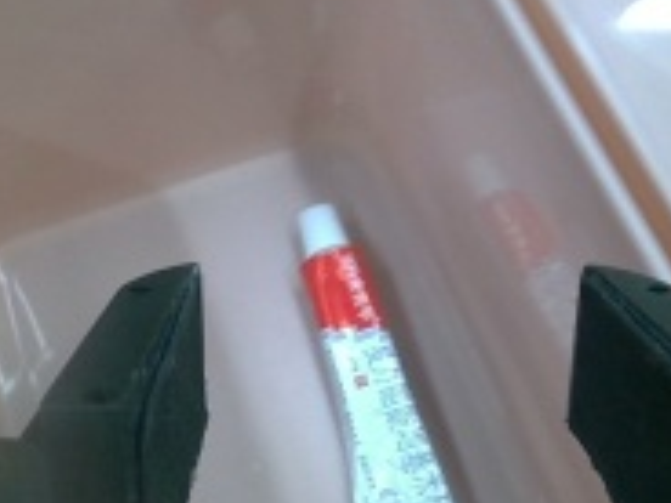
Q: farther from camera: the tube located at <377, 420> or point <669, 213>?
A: the tube located at <377, 420>
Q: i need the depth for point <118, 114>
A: 23.7 cm
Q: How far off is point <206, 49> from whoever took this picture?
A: 22.8 cm
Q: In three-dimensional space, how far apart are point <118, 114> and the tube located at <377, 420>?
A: 11.9 cm
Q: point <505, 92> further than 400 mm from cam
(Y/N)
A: N
